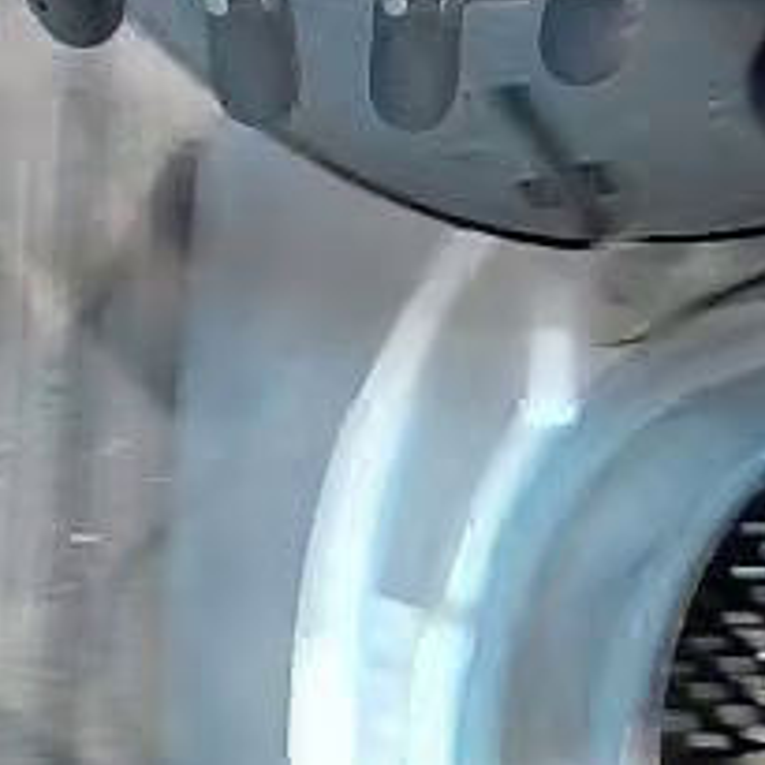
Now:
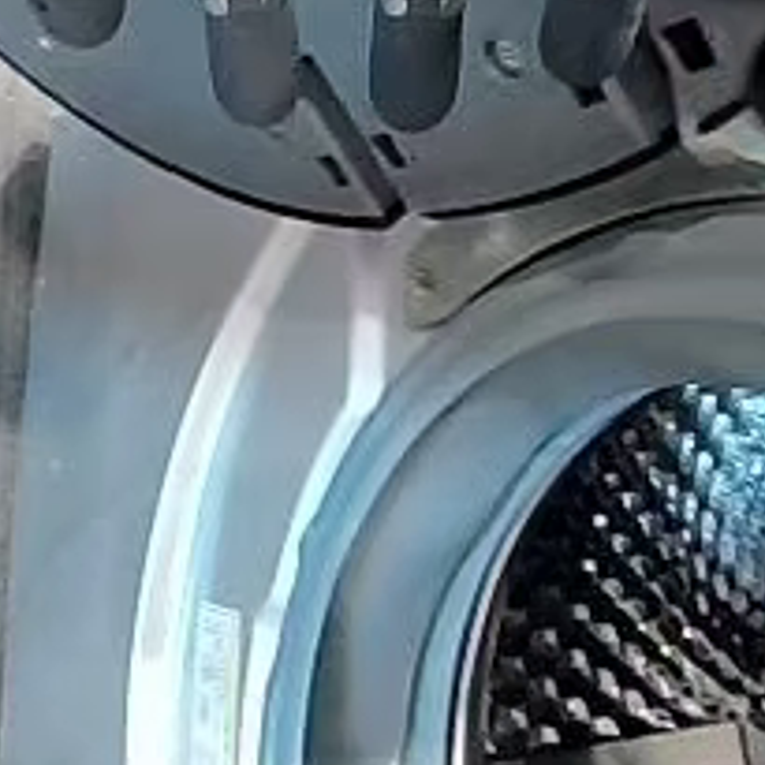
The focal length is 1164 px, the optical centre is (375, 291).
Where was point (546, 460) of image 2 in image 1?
[737, 479]
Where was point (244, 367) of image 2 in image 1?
[416, 371]
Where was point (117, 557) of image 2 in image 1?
[287, 546]
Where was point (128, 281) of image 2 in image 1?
[294, 274]
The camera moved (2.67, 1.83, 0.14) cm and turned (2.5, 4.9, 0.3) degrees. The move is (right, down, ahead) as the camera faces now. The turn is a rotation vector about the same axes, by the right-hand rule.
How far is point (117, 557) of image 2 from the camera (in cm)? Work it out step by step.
Same point in image 1: (287, 546)
Lens distortion: small
With the camera's turn undone = (287, 546) rotated by (-2.5, -4.9, -0.3) degrees = (186, 603)
Shift in x = 186 - 117 = 69 px
Pixels from centre = 186 - 375 = -189 px
Depth = (focal length · move right - pixels from centre · move ahead) / shift = (1164 · 2.67 - (-189) · 0.14) / 69 = (3107.88 - (-26.46)) / 69 = 3134.34 / 69 = 45.4 cm
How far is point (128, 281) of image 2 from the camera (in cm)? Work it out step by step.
Same point in image 1: (294, 274)
Lens distortion: small
With the camera's turn undone = (294, 274) rotated by (-2.5, -4.9, -0.3) degrees = (193, 326)
Shift in x = 193 - 128 = 65 px
Pixels from centre = 193 - 375 = -182 px
Depth = (focal length · move right - pixels from centre · move ahead) / shift = (1164 · 2.67 - (-182) · 0.14) / 65 = (3107.88 - (-25.48)) / 65 = 3133.36 / 65 = 48.2 cm
